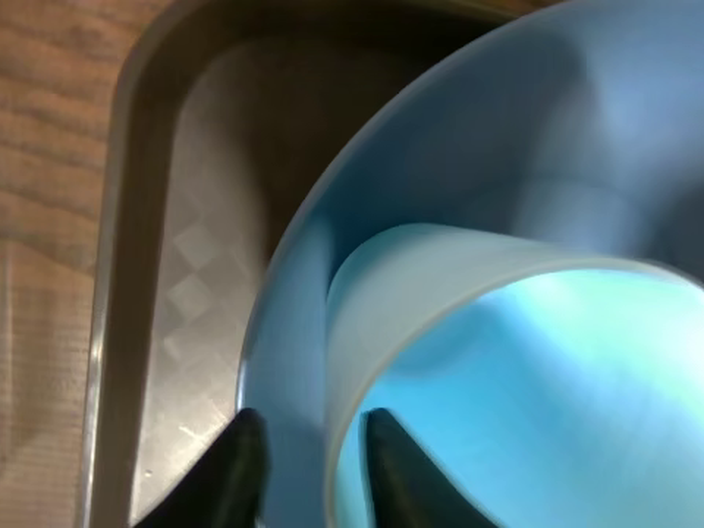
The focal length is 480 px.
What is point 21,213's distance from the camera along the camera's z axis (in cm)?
13.6

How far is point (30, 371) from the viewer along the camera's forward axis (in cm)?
14.7

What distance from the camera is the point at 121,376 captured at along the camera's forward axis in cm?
15.1

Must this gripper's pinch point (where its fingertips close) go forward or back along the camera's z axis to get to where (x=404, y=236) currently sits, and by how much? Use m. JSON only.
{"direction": "forward", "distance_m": 0.047}

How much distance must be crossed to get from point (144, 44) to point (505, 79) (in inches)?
4.10

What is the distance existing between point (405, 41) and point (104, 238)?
4.35 inches

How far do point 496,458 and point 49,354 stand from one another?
142 mm

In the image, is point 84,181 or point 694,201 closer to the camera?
point 84,181

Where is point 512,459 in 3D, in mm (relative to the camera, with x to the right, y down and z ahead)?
(43, 54, 134)

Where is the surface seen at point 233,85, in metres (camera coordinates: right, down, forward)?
(-0.036, -0.053, 0.140)

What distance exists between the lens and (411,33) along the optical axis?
146 millimetres

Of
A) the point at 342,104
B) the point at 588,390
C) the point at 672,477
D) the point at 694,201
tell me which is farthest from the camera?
the point at 694,201

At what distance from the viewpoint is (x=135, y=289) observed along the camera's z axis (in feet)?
0.482

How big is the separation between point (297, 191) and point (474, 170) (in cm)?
5.7

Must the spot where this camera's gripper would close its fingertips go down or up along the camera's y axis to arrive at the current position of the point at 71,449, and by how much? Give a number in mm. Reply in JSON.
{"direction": "down", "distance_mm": 31}

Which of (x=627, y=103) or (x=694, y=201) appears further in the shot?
(x=694, y=201)

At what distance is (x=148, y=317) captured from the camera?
151mm

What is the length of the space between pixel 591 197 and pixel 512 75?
0.054m

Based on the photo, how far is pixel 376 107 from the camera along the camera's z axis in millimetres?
149

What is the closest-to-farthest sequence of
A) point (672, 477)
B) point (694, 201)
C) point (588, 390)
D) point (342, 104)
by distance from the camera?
point (672, 477) < point (588, 390) < point (342, 104) < point (694, 201)

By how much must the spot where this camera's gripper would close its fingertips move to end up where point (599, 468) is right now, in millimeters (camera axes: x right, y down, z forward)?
(69, 15, 24)

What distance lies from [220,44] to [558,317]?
0.124 metres

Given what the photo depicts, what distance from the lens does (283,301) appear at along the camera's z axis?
0.120 m

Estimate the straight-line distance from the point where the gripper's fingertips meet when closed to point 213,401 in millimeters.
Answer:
80

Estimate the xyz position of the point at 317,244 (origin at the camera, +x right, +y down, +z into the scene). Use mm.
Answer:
(-10, -5, 128)

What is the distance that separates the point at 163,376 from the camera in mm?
157
